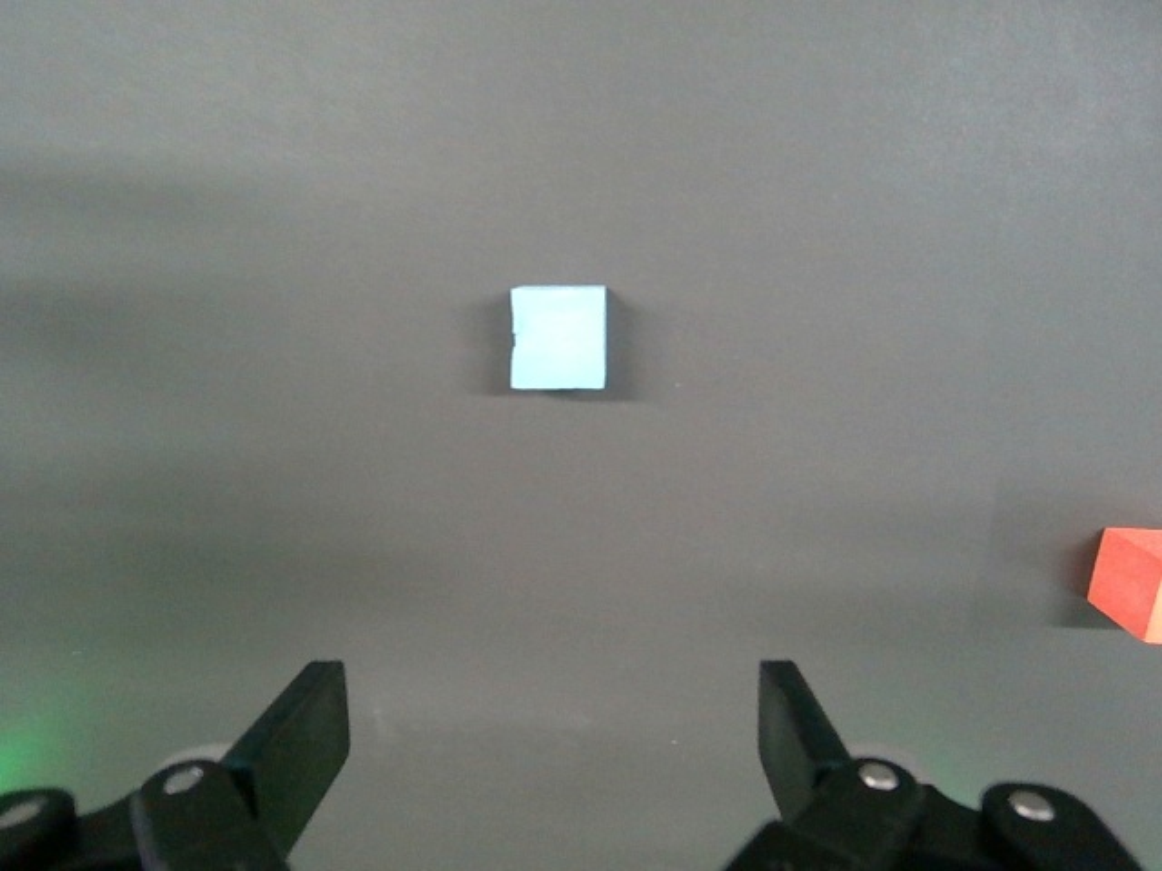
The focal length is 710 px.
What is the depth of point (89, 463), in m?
0.509
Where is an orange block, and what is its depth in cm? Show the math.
Pixel: (1128, 570)
Edge pixels: (1124, 528), (1124, 628)
Span in the image = 628 - 528 = 100 px
Actual span: about 7.2 cm
Depth = focal length * actual span / span in the image = 710 * 7.2 / 100 = 51.1 cm
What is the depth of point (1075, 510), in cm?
52.0
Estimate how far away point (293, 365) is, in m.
0.492
